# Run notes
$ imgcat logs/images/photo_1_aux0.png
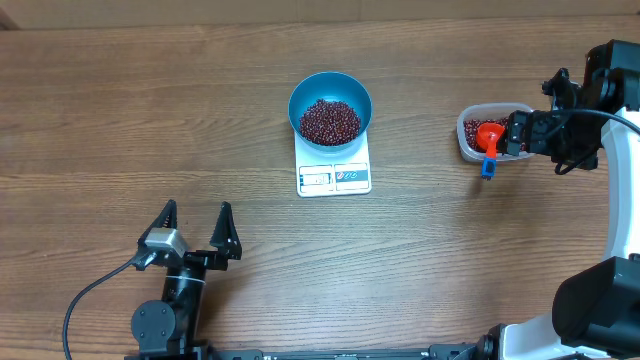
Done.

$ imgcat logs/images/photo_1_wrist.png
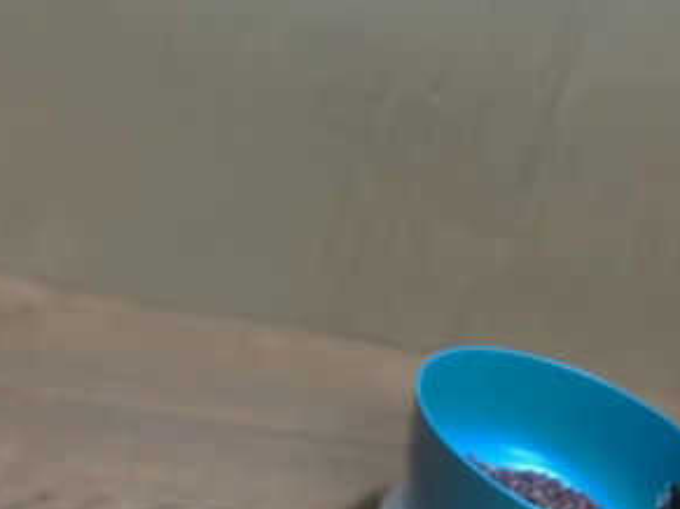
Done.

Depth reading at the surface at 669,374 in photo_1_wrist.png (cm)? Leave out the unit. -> 76.6
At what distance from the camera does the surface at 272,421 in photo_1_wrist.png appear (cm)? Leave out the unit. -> 50.9
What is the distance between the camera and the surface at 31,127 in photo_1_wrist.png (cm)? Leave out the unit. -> 55.9
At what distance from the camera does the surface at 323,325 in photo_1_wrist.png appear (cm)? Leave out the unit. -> 66.9
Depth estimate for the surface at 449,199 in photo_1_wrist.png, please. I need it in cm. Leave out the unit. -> 64.7
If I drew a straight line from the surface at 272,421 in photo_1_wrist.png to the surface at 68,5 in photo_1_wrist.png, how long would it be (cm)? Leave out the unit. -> 32.7
